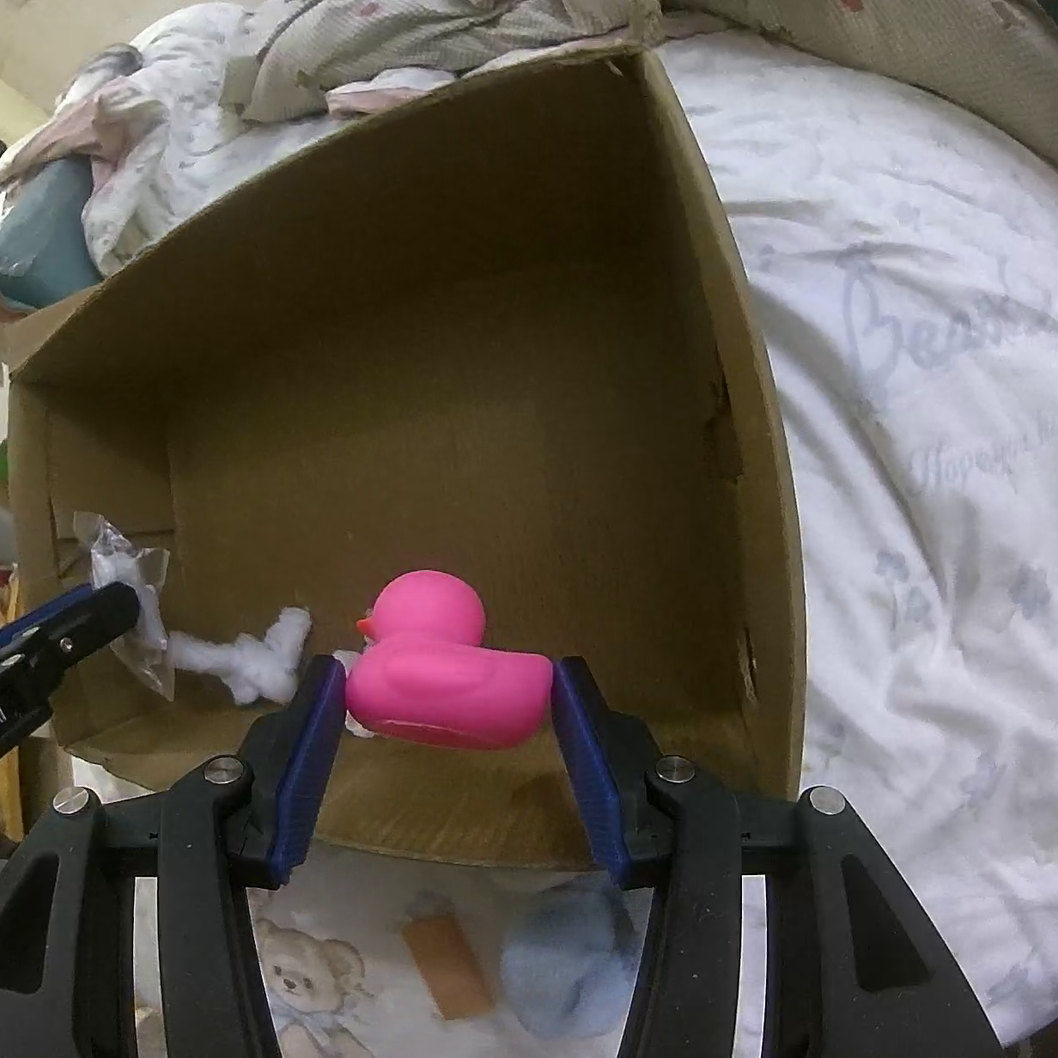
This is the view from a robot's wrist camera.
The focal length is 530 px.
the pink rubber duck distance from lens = 10.1 centimetres
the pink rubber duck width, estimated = 3.9 centimetres
